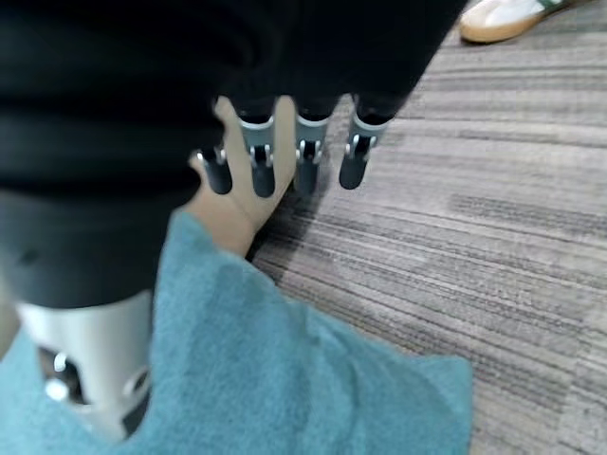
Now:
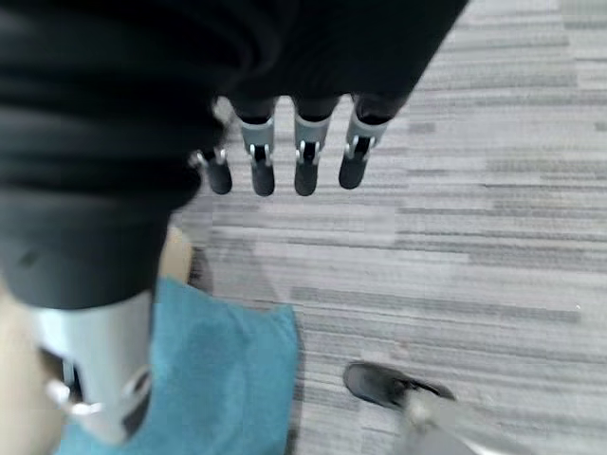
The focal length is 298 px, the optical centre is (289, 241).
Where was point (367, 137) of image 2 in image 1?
on the gripper
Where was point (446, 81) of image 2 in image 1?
out of view
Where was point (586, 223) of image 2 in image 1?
out of view
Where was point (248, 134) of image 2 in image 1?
on the gripper
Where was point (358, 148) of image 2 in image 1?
on the gripper
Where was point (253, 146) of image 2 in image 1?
on the gripper
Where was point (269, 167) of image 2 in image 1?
on the gripper
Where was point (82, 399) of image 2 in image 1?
on the gripper
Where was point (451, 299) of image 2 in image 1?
out of view
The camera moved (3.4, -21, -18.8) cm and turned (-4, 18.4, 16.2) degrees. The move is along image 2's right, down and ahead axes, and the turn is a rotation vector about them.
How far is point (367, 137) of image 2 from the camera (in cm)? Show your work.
In image 1: it moves with the camera, so can't triangulate
Estimated depth ≈ 13.4 cm
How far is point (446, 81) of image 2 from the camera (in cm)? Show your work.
In image 1: out of view, so can't triangulate
Estimated depth ≈ 67.6 cm
